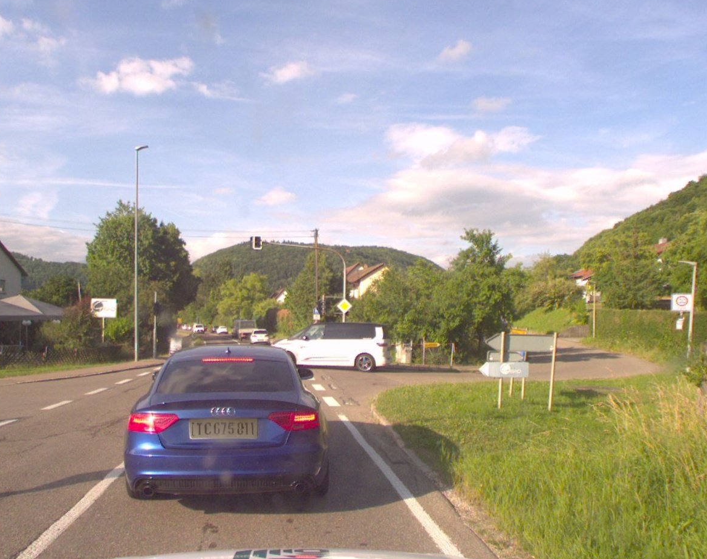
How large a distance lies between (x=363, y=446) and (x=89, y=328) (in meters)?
23.7

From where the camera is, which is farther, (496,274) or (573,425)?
(496,274)

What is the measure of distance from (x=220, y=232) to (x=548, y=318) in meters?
38.7

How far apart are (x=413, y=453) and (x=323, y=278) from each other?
4640 cm

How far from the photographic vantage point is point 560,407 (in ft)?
42.2

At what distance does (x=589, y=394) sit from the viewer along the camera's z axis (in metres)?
15.9

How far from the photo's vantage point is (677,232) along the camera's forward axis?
65902 mm

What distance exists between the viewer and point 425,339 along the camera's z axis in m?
28.2

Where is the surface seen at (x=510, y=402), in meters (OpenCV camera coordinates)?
(3.21, 2.58, 12.80)

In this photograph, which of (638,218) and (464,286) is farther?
(638,218)

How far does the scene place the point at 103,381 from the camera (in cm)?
1849

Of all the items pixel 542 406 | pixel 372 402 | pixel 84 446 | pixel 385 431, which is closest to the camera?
pixel 84 446

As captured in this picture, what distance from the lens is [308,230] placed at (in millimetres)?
51678

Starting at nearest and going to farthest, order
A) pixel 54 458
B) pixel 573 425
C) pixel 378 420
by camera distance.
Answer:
pixel 54 458 → pixel 378 420 → pixel 573 425

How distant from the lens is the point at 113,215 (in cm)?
7337

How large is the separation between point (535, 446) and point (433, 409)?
3164 millimetres

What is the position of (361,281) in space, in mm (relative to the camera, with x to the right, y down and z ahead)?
(519, 502, 80969)

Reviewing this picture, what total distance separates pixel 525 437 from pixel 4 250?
54.0 m

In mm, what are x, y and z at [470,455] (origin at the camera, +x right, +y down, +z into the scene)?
(1235, 1921, 6530)

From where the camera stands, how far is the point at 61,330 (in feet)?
89.4

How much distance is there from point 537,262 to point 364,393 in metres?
72.6

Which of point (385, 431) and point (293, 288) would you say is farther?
point (293, 288)

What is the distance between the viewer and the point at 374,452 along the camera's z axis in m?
7.18
